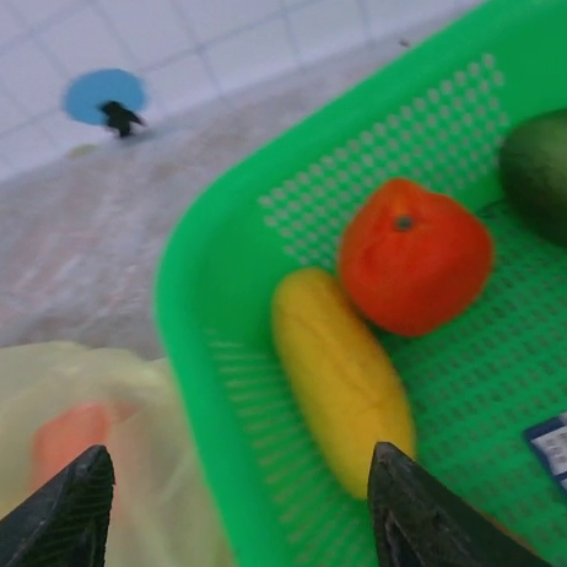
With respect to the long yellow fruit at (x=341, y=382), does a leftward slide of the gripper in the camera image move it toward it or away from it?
away from it
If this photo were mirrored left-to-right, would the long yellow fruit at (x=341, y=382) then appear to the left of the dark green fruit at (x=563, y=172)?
no
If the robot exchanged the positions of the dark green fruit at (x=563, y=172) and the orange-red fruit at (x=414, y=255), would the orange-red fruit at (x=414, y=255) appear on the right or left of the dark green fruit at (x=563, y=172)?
right
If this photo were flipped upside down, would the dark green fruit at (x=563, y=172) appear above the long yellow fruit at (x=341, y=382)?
no
